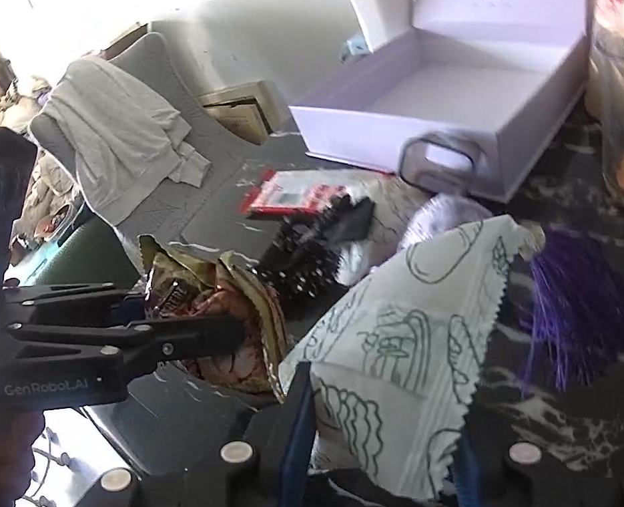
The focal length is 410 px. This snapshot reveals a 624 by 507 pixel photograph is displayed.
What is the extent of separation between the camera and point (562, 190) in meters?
0.258

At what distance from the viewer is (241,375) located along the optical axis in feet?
0.625

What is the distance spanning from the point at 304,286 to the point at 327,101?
237 millimetres

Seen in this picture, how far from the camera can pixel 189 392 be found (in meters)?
0.274

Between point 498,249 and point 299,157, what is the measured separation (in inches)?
14.01

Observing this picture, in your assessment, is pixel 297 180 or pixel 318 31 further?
pixel 318 31

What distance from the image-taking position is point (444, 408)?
0.275 feet

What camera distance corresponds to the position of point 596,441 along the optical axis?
0.473 feet

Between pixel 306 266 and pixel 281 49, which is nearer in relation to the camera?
pixel 306 266

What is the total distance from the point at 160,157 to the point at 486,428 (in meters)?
1.037

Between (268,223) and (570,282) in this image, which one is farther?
(268,223)

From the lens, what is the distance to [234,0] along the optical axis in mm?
872

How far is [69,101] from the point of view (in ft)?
2.791

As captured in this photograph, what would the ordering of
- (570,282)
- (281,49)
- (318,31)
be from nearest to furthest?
(570,282), (318,31), (281,49)

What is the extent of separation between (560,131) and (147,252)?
13.45 inches

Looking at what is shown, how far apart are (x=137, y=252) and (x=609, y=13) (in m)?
0.994

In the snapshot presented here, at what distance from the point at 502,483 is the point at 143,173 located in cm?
103.6

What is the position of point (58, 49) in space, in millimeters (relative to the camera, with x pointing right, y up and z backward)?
(-1288, 984, -1552)

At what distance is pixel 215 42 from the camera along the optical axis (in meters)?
1.020

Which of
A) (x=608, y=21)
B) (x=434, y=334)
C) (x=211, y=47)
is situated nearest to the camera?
(x=434, y=334)

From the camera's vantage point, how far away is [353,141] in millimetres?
360

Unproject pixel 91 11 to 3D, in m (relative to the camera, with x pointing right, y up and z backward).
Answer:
(-0.885, 0.912, -1.203)

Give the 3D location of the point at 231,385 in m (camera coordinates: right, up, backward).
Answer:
(-0.041, -0.064, -0.195)
